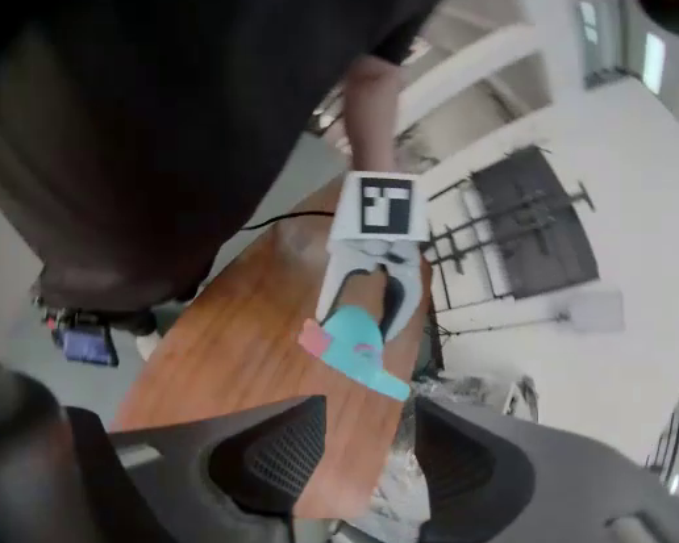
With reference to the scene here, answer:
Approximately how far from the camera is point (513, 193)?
1155 mm

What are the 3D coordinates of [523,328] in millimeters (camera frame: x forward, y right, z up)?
(1107, 1399, -402)

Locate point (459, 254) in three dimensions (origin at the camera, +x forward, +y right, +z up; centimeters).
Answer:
(145.8, 97.5, 16.1)

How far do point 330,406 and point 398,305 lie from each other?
0.986ft

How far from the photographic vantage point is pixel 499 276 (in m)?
1.30

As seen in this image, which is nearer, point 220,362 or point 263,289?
point 220,362

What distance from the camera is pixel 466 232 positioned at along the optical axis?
1.56 m

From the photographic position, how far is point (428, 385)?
699 mm

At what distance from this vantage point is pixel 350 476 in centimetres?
33.1

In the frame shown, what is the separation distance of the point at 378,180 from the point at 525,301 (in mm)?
1702

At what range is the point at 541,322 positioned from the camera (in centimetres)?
99.7

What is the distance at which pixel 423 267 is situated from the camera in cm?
81.2

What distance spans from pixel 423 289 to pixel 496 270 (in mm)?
1099

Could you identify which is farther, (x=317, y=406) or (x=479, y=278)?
(x=479, y=278)

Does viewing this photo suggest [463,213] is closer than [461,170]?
Yes

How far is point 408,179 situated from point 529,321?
1.70m

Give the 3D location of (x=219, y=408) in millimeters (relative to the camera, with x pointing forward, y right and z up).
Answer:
(265, -208, -216)

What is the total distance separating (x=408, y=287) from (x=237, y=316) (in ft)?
0.97

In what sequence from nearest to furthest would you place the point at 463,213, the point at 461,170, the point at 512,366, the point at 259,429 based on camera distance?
the point at 259,429 < the point at 512,366 < the point at 463,213 < the point at 461,170

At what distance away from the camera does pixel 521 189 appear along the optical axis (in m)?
1.11

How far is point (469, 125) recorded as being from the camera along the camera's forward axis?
2953 mm

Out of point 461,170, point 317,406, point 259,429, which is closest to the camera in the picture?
point 259,429

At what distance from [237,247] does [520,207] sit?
6.371 ft
